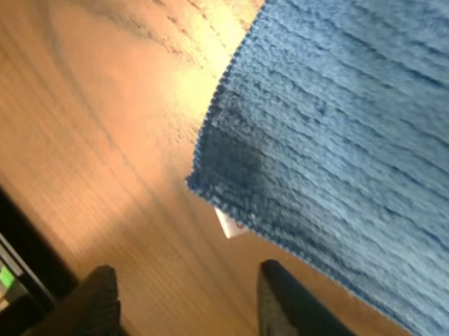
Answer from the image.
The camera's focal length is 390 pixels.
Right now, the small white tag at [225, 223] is 8.4 cm from the gripper tips.
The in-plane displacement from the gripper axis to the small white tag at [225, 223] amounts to 2.0 cm right and 3.2 cm down.
